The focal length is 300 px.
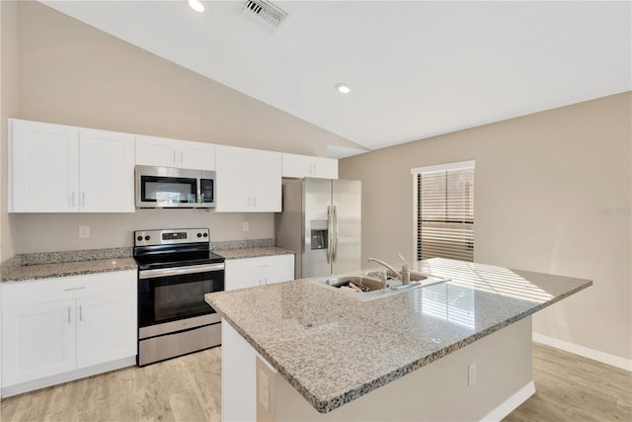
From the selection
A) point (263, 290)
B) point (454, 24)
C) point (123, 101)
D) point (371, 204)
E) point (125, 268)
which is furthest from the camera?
point (371, 204)

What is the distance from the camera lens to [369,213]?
16.4 ft

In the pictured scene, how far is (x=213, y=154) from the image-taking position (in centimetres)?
319

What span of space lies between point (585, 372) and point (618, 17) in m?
2.70

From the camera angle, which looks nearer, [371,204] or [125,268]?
[125,268]

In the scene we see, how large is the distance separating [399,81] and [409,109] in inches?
22.2

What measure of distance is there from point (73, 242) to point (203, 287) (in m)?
1.28

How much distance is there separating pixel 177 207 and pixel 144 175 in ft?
1.33

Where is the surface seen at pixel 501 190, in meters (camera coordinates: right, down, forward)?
(2.09, -0.23, 3.36)

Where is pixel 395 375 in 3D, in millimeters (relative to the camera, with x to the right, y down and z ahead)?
(234, 482, 875)

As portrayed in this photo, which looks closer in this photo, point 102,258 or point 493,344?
point 493,344

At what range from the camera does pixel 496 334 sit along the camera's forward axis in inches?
73.4

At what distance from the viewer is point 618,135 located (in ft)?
8.54

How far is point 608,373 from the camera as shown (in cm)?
252

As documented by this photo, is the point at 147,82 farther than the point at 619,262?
Yes

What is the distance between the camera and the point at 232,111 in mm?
3660

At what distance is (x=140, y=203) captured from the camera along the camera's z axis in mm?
2764

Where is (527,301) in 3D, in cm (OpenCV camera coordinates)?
(110, 47, 154)

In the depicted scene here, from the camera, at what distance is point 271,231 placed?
3949mm

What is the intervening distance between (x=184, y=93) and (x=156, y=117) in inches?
16.5

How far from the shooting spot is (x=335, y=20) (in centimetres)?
226

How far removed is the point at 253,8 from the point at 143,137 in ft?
5.03

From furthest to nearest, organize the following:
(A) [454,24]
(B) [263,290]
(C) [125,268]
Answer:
(C) [125,268], (A) [454,24], (B) [263,290]
